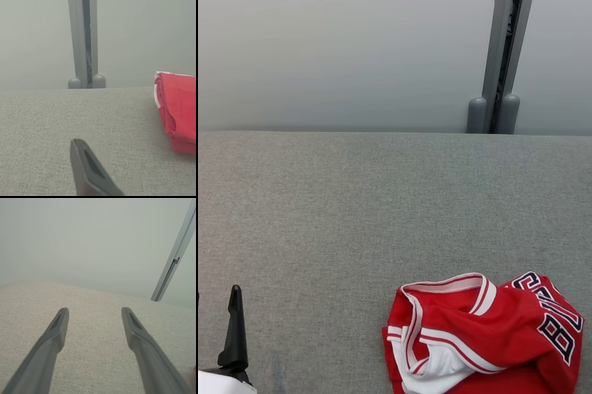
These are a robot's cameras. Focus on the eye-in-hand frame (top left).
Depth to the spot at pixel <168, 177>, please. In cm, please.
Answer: Looks like 28.6 centimeters.
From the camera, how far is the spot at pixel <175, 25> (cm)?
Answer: Somewhere near 66.8 centimeters.
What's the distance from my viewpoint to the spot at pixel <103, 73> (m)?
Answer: 0.754 meters, roughly.
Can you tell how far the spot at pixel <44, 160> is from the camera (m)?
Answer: 0.295 meters or so.
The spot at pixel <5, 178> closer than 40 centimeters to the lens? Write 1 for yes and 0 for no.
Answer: 1
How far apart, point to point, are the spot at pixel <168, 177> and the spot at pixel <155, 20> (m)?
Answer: approx 0.470 meters
